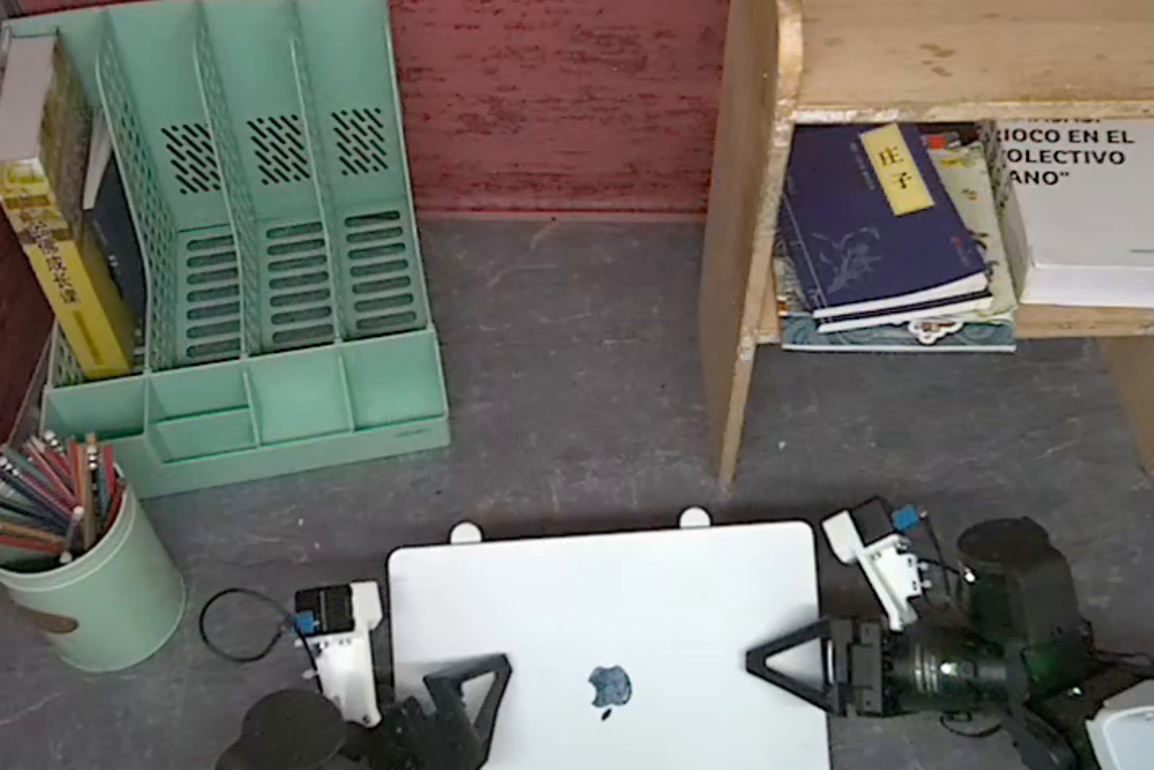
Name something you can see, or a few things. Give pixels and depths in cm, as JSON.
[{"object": "dark blue book", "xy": [876, 235], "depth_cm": 88.8}, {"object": "coloured pencils bundle", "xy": [42, 500], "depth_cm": 86.5}, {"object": "yellow book", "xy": [21, 130], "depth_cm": 91.3}, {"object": "white book", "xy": [1106, 211], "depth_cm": 89.4}, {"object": "book stack under blue book", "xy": [994, 329], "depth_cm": 86.3}, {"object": "dark book in organizer", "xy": [111, 211], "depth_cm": 101.5}]
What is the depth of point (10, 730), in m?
0.893
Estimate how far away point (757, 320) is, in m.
0.855
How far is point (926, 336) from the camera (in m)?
0.861
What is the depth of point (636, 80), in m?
1.131
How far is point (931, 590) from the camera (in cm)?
80.9
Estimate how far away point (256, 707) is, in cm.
66.0
